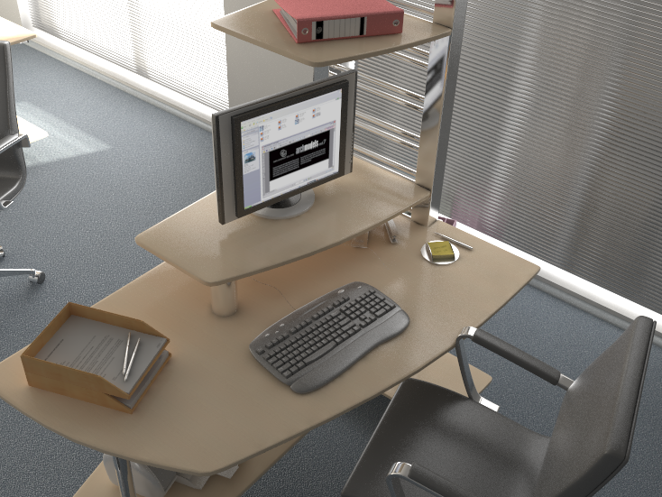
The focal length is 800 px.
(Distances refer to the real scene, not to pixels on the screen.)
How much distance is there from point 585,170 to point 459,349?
137 centimetres

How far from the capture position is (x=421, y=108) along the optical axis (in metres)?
2.64

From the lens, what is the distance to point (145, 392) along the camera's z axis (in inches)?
86.0

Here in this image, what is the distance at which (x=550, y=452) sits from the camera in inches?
80.8

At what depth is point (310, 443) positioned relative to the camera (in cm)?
298

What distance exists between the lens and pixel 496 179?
3.70 meters

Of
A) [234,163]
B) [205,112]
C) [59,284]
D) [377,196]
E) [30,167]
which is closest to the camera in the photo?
[234,163]

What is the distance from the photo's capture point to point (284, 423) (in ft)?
6.95

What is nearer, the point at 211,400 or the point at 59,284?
the point at 211,400

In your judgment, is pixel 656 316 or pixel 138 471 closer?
pixel 138 471

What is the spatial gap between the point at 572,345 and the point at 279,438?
5.87 ft

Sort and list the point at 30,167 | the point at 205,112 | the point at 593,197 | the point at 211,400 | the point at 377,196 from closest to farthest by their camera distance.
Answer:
the point at 211,400 → the point at 377,196 → the point at 593,197 → the point at 30,167 → the point at 205,112

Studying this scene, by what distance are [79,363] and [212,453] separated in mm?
444

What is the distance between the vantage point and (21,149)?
3.39 m

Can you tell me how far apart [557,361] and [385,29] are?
172 centimetres

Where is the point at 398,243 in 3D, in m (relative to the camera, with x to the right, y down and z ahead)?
(0.23, -0.02, 2.76)

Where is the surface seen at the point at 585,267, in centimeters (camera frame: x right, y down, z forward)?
(116, 9, 361)

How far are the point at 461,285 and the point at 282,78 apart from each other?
2.02 metres

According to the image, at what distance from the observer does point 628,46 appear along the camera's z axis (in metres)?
3.00

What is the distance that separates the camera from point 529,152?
3.51m

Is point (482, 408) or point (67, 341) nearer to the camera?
point (67, 341)

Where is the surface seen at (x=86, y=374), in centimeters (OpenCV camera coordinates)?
(-63, 32, 209)

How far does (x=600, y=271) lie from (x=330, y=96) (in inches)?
68.4
